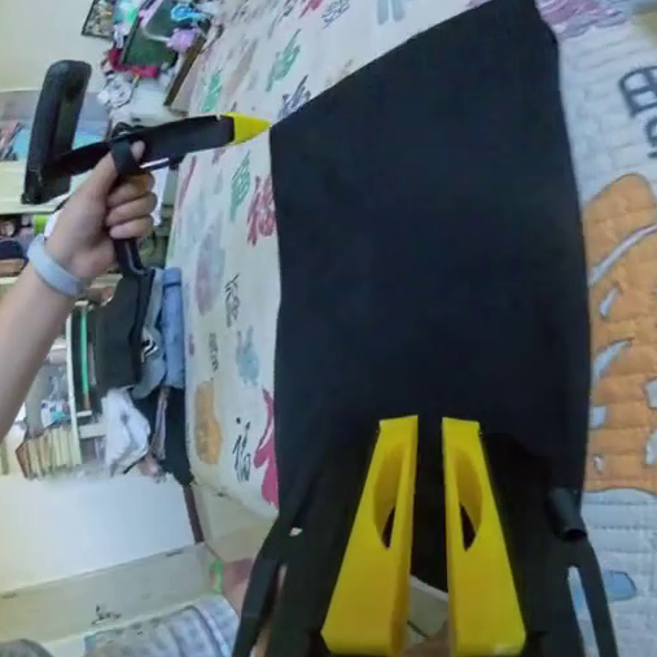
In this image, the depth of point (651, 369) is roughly 10.4 cm.
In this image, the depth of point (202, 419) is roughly 61.7 cm.
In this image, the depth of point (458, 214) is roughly 18.8 cm.
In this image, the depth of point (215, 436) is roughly 55.7 cm.
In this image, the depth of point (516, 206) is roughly 16.1 cm.
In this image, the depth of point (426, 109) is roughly 21.3 cm.
